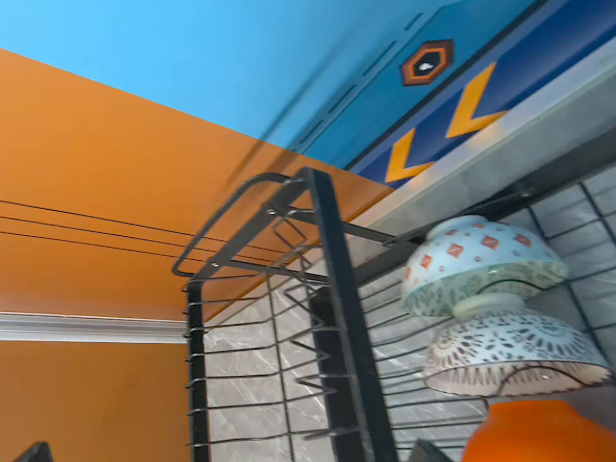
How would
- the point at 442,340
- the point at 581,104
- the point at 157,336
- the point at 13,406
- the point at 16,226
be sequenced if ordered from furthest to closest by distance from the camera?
1. the point at 157,336
2. the point at 13,406
3. the point at 16,226
4. the point at 581,104
5. the point at 442,340

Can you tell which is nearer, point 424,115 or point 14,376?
point 424,115

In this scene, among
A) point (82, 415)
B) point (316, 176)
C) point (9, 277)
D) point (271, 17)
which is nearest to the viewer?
point (316, 176)

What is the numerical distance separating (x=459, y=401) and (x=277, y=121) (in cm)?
31.8

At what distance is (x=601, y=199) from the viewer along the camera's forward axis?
32.8 cm

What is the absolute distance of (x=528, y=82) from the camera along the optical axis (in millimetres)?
409

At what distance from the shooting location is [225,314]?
0.793m

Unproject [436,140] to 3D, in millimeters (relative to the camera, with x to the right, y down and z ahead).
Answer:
(138, -94, 457)

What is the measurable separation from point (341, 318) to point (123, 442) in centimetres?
74.3

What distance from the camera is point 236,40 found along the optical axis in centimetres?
28.6

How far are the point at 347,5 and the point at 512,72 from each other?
18.7 cm

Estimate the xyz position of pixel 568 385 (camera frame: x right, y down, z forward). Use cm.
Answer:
(19.8, 11.6, 32.8)

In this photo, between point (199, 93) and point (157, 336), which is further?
point (157, 336)

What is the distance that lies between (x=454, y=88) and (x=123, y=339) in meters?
0.768

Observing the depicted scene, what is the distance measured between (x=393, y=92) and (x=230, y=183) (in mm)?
194

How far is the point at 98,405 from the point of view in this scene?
2.213 feet

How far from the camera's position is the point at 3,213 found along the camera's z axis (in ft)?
1.224

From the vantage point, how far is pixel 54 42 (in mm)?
242

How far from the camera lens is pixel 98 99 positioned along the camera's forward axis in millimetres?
290

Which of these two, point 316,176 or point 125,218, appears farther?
point 125,218

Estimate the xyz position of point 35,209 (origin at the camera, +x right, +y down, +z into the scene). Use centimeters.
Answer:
(-33.5, -2.6, 38.3)

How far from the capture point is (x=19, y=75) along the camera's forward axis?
253 mm

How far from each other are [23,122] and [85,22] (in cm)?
12.0
